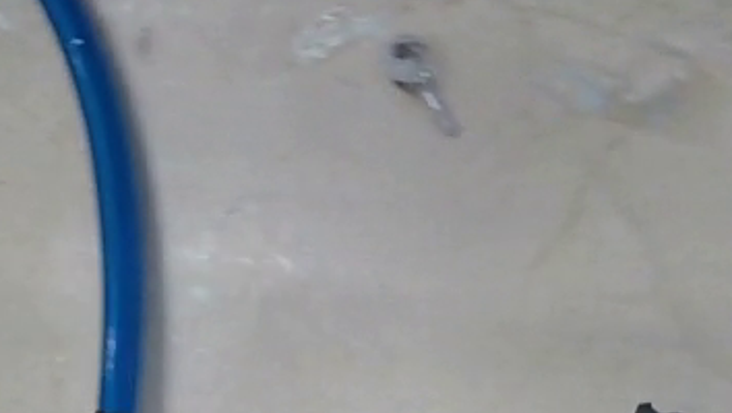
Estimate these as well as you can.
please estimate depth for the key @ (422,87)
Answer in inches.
11.1 in

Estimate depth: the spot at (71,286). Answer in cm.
30.4 cm

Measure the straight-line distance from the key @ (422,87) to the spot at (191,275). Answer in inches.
3.8 in

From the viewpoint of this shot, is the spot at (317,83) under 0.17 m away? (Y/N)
N

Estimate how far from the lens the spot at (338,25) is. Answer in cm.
28.8 cm

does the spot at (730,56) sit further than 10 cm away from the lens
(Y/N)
Y

